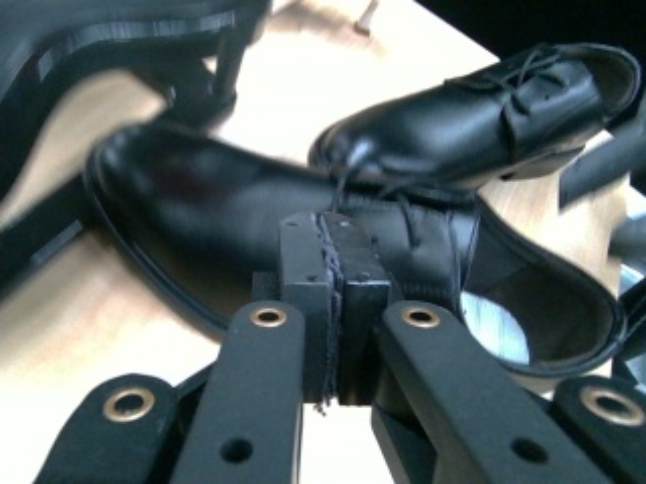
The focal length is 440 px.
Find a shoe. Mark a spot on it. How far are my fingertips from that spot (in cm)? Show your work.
Where the fingertips would meet: pixel (311, 249), depth ~ 11.2 cm
Shoe: pixel (499, 126), depth ~ 29.7 cm
Forward = object depth - fingertip depth = 29.7 - 11.2 = 18.5 cm
Right of the fingertips ~ 14.5 cm
Down from the fingertips ~ -8.1 cm
Total distance = sqrt(forward**2 + right**2 + down**2) = sqrt(18.5**2 + 14.5**2 + (-8.1)**2) = 24.9 cm
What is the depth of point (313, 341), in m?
0.083
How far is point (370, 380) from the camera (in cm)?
8.6
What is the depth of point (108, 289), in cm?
23.6
